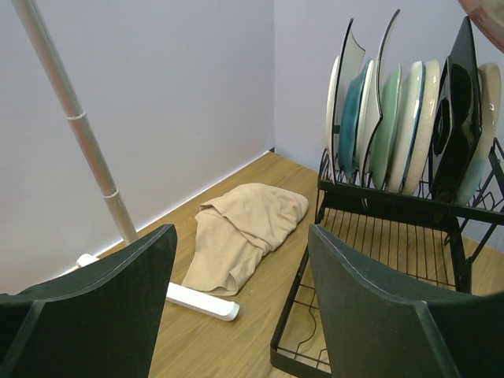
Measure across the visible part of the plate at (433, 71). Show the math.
Actual span: about 18.2 cm
Opposite edges: (411, 194), (436, 60)
Span in pixels = sqrt((436 - 411)^2 + (194 - 60)^2) = 136 px
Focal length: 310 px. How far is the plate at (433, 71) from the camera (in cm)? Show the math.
Distance from the camera = focal length * actual span / span in pixels = 310 * 18.2 / 136 = 41.5 cm
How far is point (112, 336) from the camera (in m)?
0.085
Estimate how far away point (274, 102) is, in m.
0.958
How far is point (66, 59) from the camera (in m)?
0.515
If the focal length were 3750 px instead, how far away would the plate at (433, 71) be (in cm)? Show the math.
Distance from the camera = focal length * actual span / span in pixels = 3750 * 18.2 / 136 = 501.8 cm
